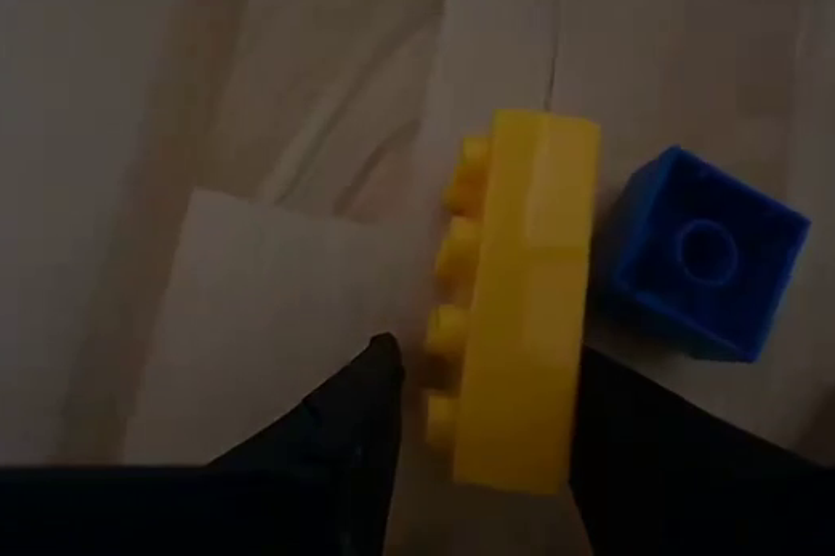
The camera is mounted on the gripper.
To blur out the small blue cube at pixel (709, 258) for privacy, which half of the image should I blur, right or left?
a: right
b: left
a
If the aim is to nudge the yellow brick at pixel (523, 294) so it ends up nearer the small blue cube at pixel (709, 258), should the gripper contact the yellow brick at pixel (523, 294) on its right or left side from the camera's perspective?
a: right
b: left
b
